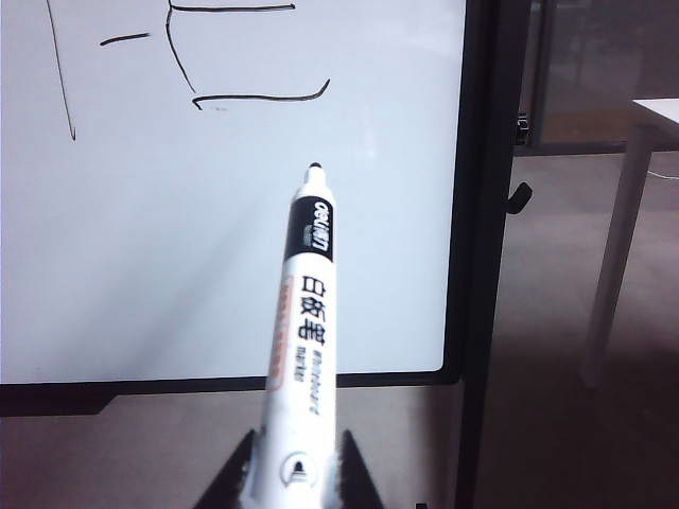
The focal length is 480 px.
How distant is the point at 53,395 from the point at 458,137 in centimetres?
43.2

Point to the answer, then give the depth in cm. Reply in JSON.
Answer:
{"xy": [254, 98], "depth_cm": 33.8}

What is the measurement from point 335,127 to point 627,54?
2.860 m

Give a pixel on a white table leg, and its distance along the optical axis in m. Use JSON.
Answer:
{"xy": [616, 266], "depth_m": 1.155}

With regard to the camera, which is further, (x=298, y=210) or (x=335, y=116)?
(x=335, y=116)

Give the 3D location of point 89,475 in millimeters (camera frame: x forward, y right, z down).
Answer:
(1218, -644, 561)

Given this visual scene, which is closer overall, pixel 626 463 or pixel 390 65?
pixel 390 65

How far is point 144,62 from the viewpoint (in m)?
0.326

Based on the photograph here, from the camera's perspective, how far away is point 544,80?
104.88 inches

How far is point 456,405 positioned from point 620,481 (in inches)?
36.06

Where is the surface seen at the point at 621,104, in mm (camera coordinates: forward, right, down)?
(2725, 1549, -836)

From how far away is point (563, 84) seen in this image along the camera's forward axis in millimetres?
2680

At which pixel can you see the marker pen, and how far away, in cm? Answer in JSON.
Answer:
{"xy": [307, 319], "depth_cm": 11.3}

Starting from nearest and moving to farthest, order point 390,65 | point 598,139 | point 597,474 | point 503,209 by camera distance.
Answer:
point 390,65 → point 503,209 → point 597,474 → point 598,139

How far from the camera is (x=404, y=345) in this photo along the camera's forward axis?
17.40 inches

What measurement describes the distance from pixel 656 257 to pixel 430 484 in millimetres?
1402

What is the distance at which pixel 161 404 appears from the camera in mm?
1422

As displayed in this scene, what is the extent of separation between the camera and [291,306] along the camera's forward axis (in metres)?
0.116

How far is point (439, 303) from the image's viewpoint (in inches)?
16.59

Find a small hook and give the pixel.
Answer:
[517,197]

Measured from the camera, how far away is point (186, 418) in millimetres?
1373
